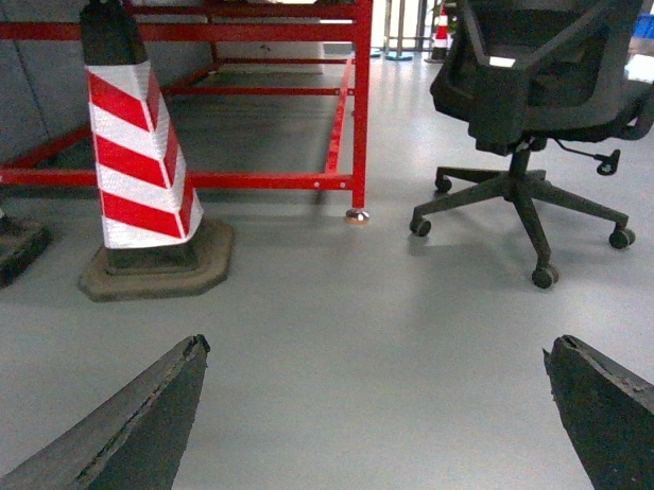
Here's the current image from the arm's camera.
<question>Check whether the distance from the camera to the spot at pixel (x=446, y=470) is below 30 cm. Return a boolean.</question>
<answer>false</answer>
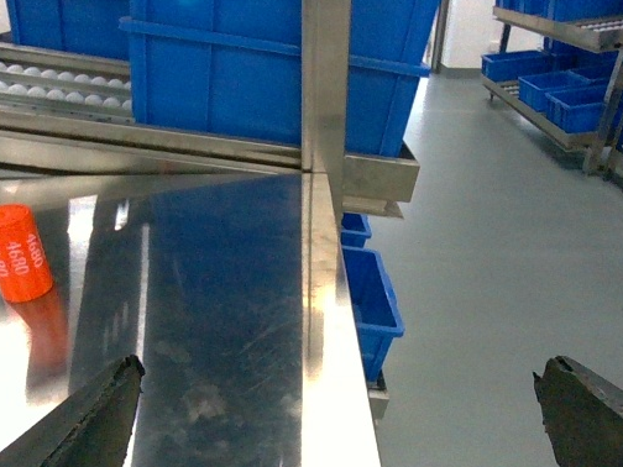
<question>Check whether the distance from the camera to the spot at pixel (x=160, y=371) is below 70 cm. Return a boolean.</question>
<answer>true</answer>
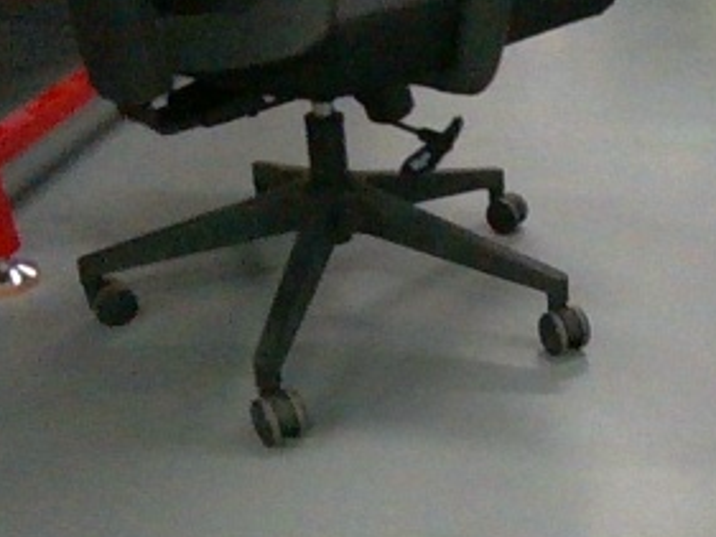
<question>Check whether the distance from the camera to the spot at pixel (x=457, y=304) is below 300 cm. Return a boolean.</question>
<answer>true</answer>
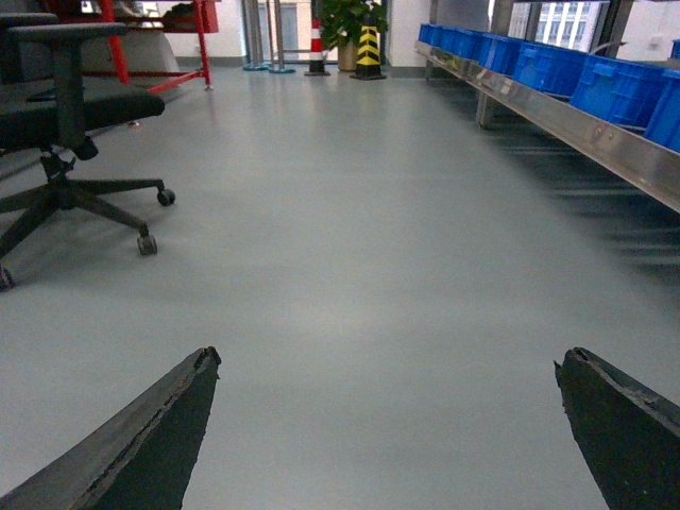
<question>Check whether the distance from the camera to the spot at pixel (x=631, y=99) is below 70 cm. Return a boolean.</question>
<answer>false</answer>
